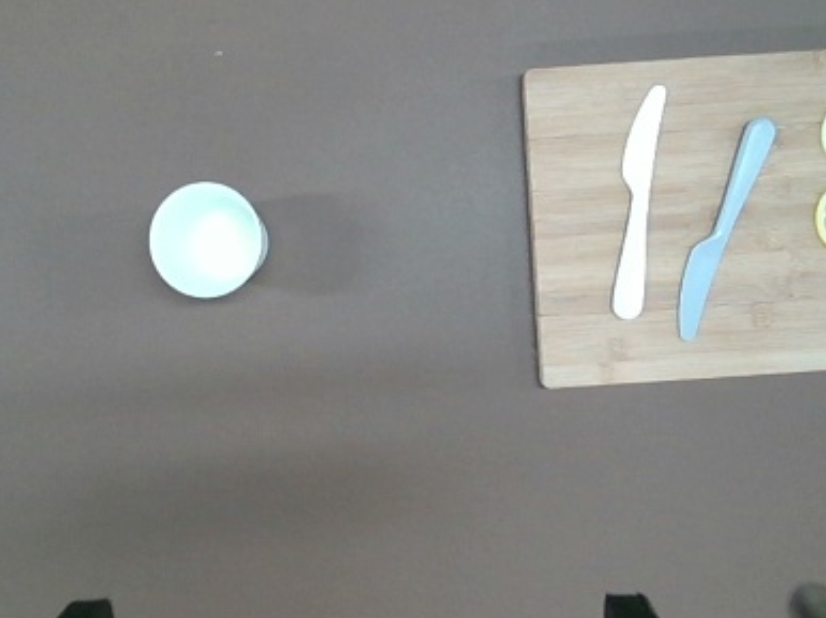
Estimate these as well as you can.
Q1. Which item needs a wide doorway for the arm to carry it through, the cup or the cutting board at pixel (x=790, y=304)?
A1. the cutting board

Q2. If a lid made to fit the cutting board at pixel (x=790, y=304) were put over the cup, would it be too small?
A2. no

